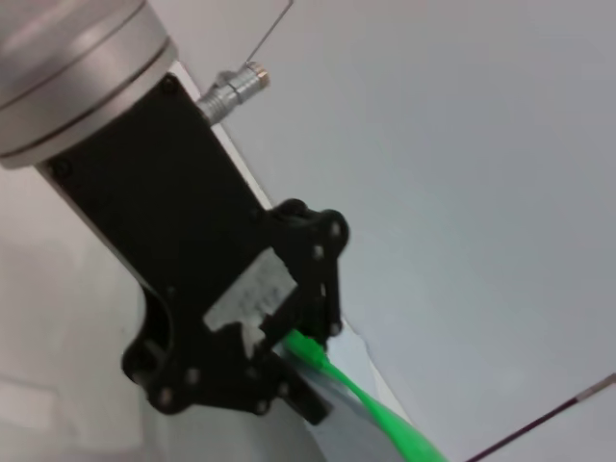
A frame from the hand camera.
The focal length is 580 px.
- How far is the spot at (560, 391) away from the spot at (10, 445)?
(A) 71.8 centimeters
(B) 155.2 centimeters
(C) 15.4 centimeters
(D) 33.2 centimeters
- (D)
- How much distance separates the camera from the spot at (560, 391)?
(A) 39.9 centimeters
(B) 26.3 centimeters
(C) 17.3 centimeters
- (A)
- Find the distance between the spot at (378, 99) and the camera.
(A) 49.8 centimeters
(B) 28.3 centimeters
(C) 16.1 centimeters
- (A)
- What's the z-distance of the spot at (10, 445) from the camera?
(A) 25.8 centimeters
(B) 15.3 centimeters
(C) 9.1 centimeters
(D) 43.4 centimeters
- (A)
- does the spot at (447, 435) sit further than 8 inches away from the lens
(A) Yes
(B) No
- (A)
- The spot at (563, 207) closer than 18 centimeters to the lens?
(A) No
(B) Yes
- (A)
